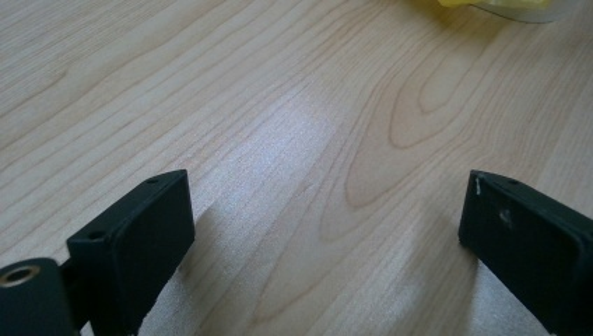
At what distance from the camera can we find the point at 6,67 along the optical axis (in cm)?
13.1

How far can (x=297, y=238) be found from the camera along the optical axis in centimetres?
9.8

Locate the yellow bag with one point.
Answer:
(483, 4)

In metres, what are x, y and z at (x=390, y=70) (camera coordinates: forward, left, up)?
(0.132, -0.041, 0.043)

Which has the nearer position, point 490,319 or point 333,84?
point 490,319

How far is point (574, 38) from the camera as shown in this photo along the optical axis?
14.3 centimetres

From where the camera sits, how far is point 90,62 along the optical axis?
0.133 metres

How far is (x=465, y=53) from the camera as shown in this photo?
0.451ft

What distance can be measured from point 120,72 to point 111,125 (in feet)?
0.092

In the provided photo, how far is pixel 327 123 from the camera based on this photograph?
119mm

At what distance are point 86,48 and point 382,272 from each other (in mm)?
156

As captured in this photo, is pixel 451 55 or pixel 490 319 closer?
pixel 490 319

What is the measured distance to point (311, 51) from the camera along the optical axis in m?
0.137

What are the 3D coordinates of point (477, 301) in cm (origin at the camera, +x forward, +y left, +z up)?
(8.9, -5.4, -3.9)

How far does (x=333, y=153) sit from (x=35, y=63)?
0.446ft

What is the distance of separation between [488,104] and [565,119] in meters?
0.030

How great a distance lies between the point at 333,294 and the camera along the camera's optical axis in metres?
0.090

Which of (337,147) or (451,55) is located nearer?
(337,147)
